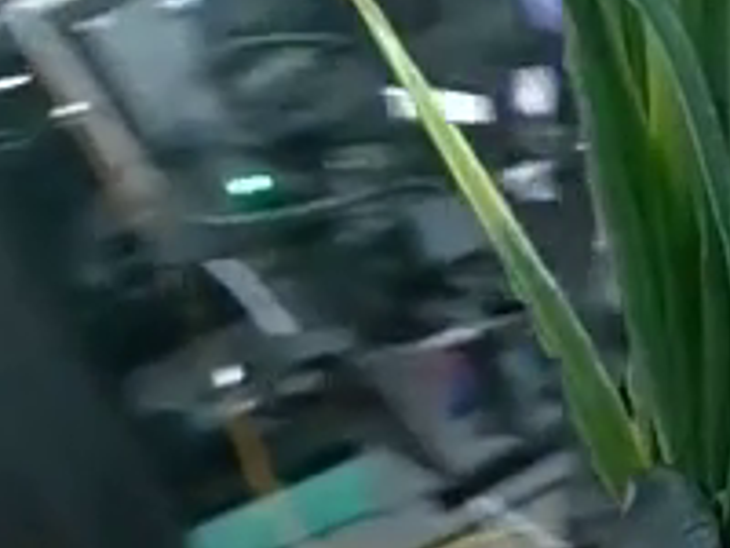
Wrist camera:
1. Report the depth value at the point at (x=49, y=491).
It's 293.6 centimeters away.
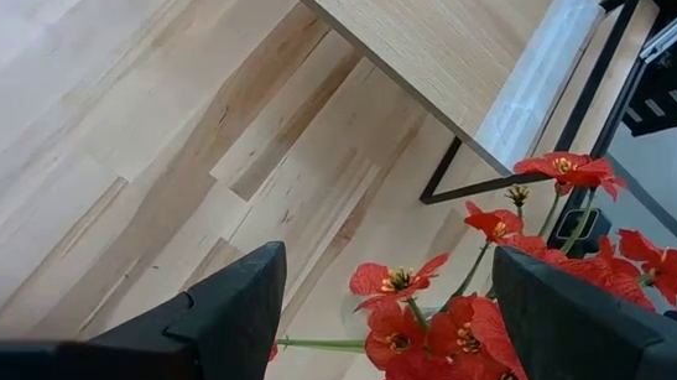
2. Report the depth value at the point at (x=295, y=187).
It's 39.4 centimeters away.
